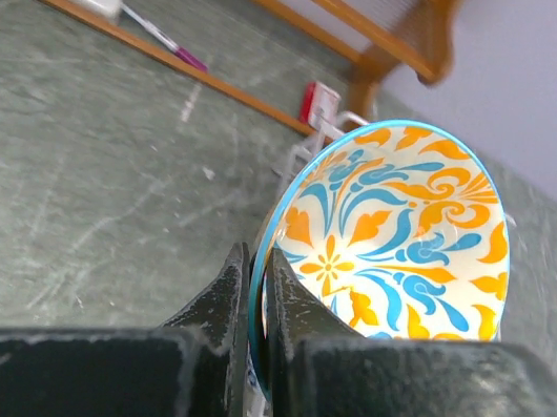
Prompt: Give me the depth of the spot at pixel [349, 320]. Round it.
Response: approximately 19 centimetres

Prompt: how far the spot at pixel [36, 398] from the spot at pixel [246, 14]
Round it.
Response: approximately 59 centimetres

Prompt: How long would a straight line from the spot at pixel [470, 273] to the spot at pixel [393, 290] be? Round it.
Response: approximately 3 centimetres

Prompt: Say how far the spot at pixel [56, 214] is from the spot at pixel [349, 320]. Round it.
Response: approximately 28 centimetres

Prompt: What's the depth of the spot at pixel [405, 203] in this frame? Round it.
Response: approximately 19 centimetres

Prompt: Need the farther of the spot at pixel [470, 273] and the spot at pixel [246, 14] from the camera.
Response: the spot at pixel [246, 14]

